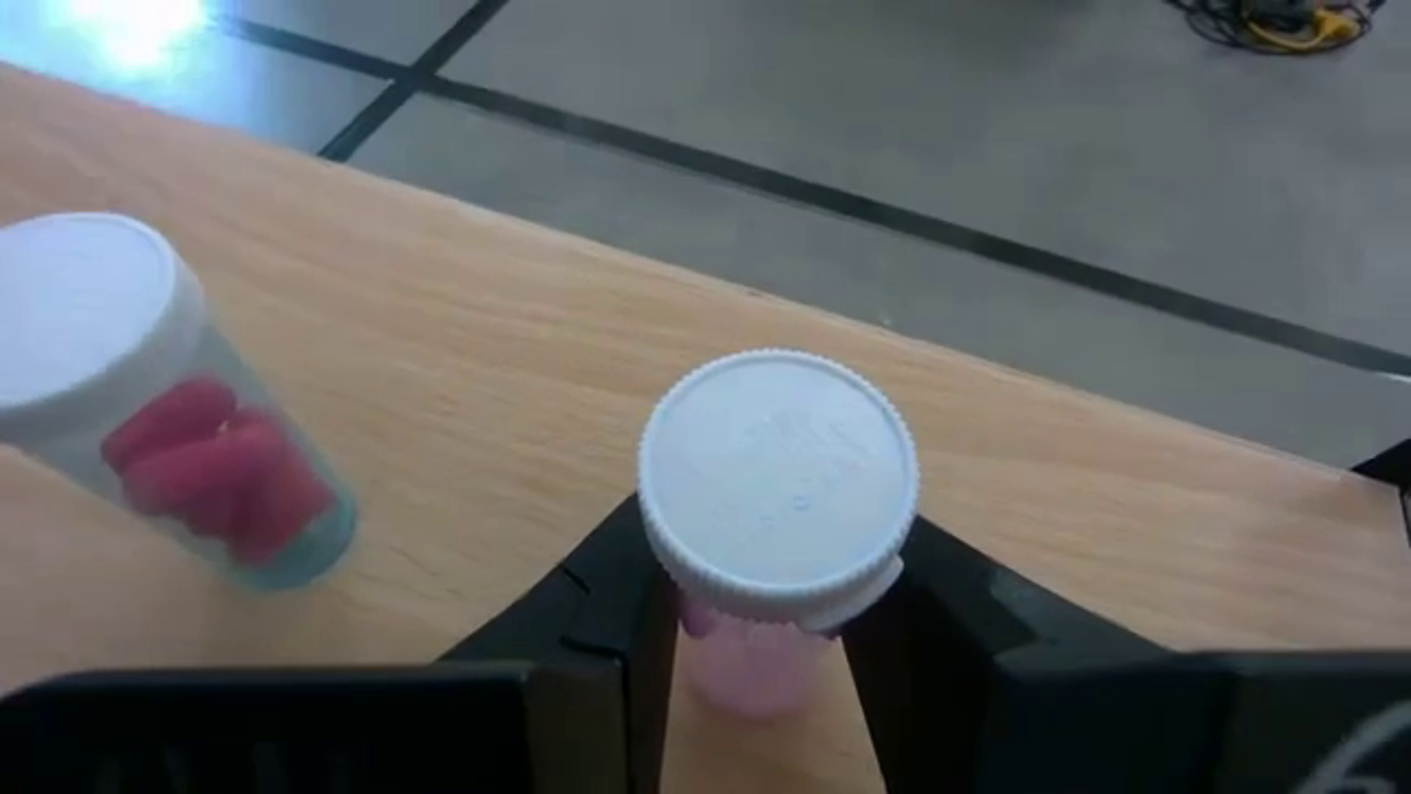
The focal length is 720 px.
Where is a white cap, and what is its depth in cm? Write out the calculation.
Location: (777, 455)
Edges: (640, 460), (913, 511)
Size in pixels = √((913 - 640)² + (511 - 460)²) = 278 px
Physical size ≈ 2.6 cm
Depth = focal length × physical size / size in pixels = 720 × 2.6 / 278 = 6.7 cm
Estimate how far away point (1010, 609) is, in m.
0.07
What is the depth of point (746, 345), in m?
0.15
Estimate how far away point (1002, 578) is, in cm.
7.3
